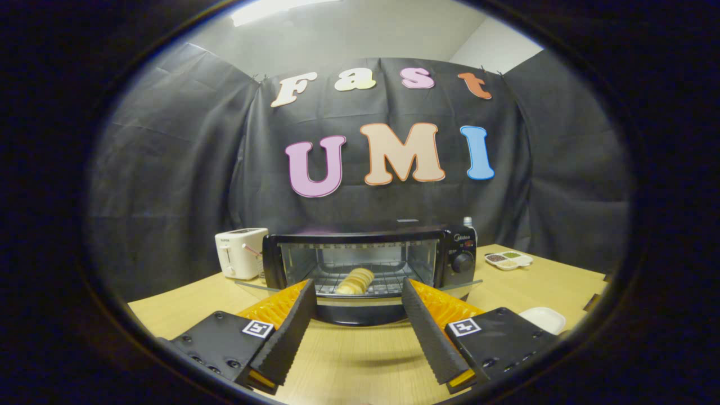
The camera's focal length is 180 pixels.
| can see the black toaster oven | Yes. |
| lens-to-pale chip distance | Not in view. |
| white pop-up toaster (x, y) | (241, 251) |
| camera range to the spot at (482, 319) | 6.2 cm. |
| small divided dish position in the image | (508, 260) |
